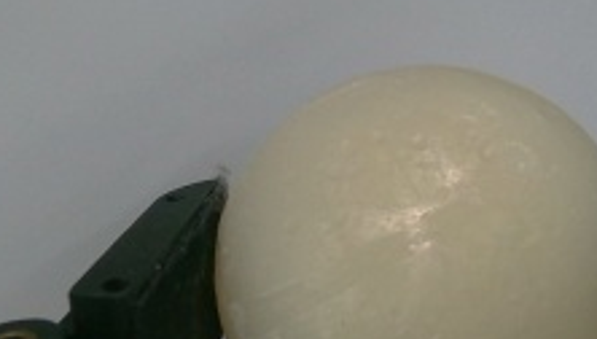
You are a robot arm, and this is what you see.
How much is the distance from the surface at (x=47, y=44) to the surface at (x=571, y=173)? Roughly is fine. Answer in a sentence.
The surface at (x=47, y=44) and the surface at (x=571, y=173) sit about 0.16 m from each other.
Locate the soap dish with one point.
I can't see the soap dish here.
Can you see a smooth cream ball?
Yep.
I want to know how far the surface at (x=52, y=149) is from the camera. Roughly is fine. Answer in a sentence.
The photo places the surface at (x=52, y=149) at a depth of 0.17 m.
